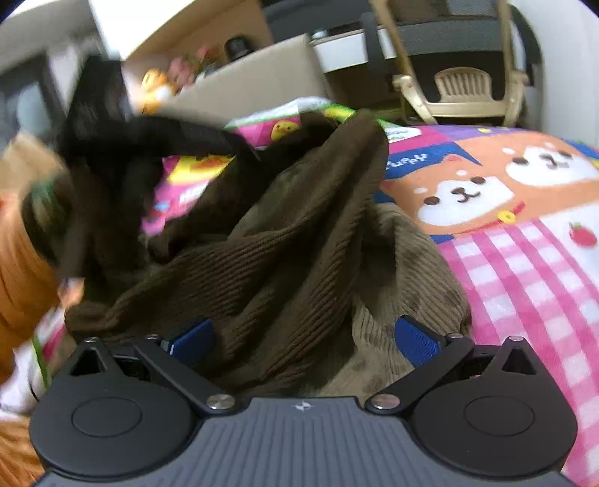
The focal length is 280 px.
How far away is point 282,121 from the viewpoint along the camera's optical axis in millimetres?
805

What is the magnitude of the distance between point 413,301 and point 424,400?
9.7cm

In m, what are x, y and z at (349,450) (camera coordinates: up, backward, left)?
(-0.036, -0.042, -0.008)

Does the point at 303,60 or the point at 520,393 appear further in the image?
the point at 303,60

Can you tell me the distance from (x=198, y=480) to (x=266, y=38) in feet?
6.760

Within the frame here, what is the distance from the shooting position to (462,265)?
0.181 m

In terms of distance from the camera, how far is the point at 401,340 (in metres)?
0.119

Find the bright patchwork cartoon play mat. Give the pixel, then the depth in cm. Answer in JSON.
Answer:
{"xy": [524, 232], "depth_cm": 17.8}

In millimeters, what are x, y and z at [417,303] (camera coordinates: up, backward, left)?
(-27, -142, -62)

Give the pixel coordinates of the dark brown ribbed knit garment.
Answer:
(270, 240)

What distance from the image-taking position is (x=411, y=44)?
2.256 feet

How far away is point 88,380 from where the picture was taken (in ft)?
0.167

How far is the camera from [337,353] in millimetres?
148

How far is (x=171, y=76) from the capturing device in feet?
5.554

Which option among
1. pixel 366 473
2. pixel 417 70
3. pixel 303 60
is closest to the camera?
pixel 366 473

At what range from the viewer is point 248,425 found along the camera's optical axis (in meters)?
0.048

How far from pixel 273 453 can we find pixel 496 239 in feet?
0.724

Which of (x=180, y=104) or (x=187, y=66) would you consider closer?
(x=180, y=104)

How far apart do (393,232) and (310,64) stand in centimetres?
127.3
